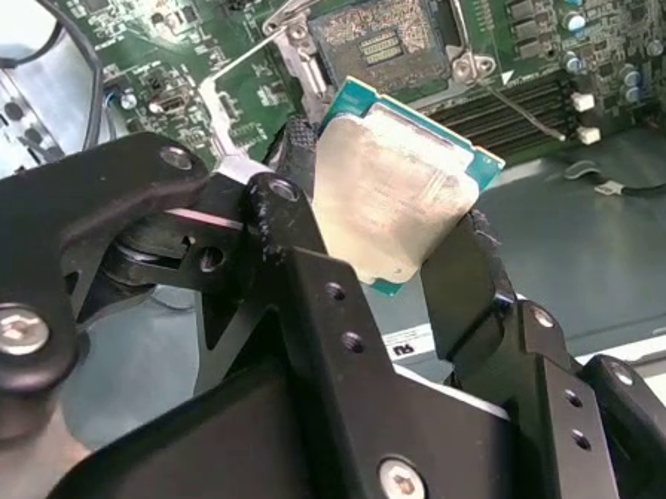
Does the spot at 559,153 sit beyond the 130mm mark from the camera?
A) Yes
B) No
A)
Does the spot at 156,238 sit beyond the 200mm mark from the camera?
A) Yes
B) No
B)
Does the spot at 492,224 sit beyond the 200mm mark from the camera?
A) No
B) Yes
B)
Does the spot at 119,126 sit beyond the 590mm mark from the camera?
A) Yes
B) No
B)
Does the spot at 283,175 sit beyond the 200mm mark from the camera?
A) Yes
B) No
B)
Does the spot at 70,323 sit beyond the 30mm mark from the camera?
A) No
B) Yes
B)
